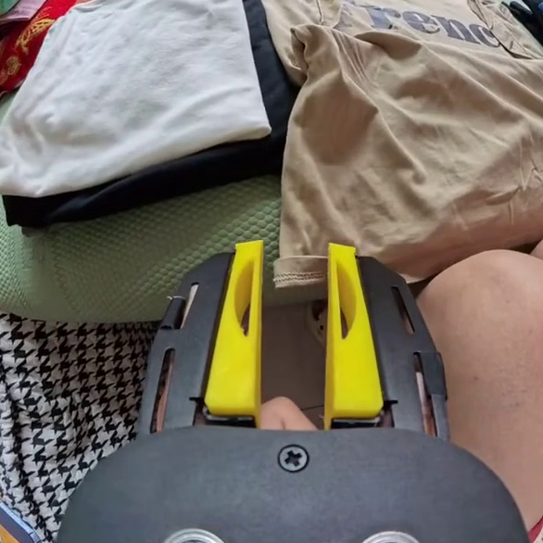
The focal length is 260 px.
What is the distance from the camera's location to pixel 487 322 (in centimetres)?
15.4

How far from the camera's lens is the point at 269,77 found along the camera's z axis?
222mm

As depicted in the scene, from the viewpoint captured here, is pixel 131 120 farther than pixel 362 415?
Yes

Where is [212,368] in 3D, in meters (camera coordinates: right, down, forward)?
(-0.018, 0.029, 0.075)

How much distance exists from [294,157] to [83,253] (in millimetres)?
246

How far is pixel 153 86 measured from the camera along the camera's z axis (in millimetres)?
204

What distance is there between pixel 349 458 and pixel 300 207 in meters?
0.21

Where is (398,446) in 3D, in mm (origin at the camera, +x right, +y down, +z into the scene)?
(28, 41, 47)

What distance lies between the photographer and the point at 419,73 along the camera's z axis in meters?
0.23

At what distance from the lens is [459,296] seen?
0.625ft

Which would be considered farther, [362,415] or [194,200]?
[194,200]

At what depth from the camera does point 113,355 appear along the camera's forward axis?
1.524ft

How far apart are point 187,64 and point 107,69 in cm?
9.6

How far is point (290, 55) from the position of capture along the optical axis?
22.0 centimetres

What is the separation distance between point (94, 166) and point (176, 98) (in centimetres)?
10.1

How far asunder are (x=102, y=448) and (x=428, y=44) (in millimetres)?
881

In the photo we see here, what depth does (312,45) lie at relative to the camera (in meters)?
0.20

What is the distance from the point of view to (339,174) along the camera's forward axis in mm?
238

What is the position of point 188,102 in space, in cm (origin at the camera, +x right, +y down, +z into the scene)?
(-8.1, -15.6, 20.6)

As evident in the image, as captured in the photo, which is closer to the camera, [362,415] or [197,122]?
[362,415]

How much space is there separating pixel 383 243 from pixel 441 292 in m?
0.07
